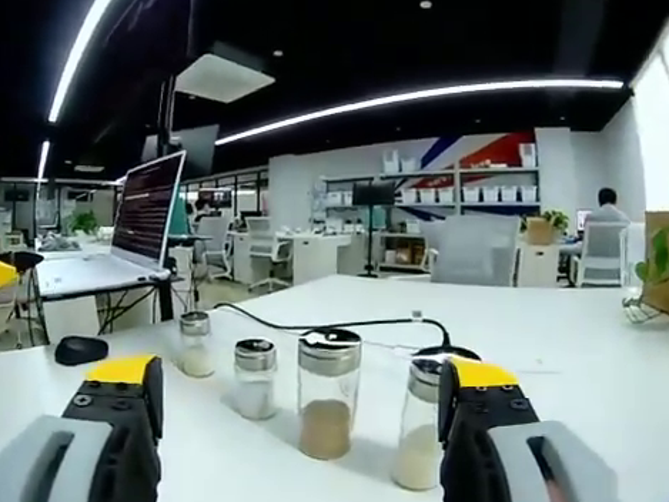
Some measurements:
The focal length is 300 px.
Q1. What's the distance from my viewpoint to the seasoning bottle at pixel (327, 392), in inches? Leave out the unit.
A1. 9.1

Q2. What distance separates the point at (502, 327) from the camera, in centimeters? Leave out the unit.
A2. 56.2

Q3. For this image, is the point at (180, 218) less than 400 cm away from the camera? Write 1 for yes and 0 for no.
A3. 1

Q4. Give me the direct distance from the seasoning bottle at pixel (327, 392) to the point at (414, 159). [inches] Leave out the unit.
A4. 206.4

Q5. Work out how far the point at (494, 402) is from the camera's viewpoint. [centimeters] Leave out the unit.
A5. 7.3

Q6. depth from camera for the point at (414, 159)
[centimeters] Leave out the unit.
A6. 498.1

